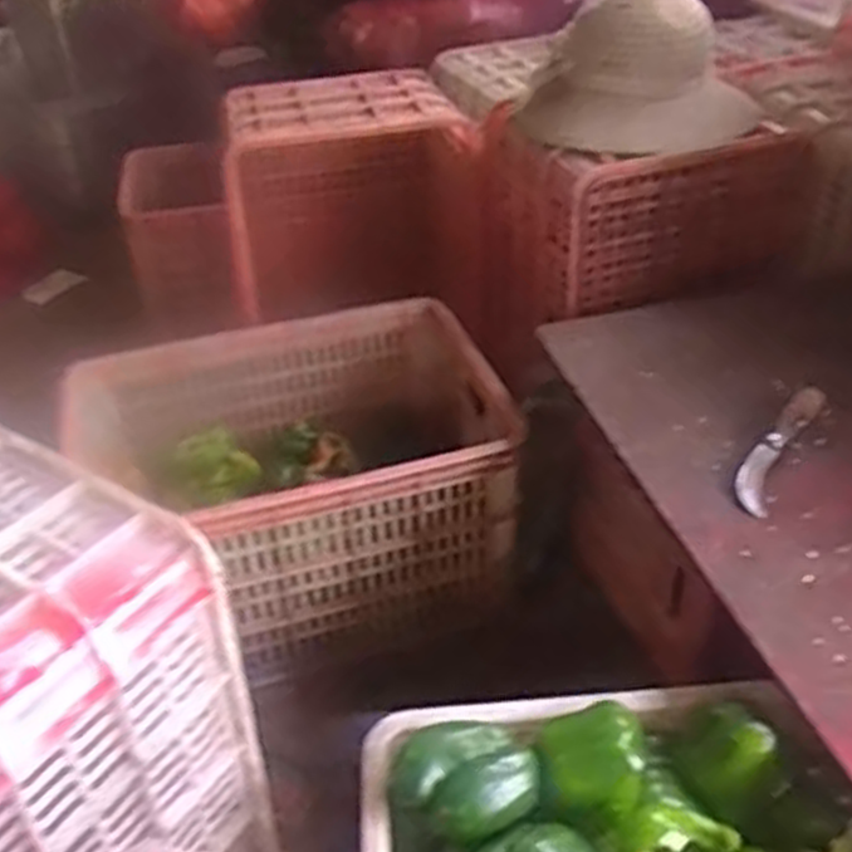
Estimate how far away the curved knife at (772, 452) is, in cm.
90.2
